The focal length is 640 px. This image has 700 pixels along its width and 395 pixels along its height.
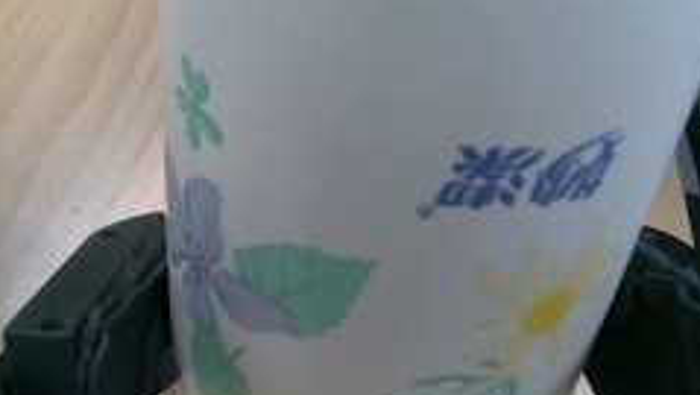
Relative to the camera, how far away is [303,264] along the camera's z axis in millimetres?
64

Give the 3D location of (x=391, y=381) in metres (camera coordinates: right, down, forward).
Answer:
(0.005, 0.021, 0.070)

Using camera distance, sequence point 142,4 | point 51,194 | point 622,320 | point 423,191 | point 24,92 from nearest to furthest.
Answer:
1. point 423,191
2. point 622,320
3. point 51,194
4. point 24,92
5. point 142,4

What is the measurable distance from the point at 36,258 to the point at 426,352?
0.502 feet

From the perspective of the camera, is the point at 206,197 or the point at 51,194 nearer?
the point at 206,197

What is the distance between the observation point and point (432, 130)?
55 mm

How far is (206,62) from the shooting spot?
0.195 feet

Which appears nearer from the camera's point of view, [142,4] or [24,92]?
[24,92]

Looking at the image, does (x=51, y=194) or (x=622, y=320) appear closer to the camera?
(x=622, y=320)

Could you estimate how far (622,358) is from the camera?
88 mm

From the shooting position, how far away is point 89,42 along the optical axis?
0.240 meters

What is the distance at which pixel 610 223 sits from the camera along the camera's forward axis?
0.066 meters

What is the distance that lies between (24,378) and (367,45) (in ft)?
0.167

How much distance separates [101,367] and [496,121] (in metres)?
0.050

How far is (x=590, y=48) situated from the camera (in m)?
0.052

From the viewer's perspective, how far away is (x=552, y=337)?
0.072 meters

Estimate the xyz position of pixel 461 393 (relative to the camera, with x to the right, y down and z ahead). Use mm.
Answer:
(13, 22, 72)

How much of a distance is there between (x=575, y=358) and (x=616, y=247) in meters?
0.018

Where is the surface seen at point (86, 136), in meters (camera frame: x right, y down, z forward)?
(-0.090, -0.021, 0.214)

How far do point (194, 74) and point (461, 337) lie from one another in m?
0.038

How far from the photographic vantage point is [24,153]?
0.204 meters

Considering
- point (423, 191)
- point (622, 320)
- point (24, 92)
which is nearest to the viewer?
point (423, 191)
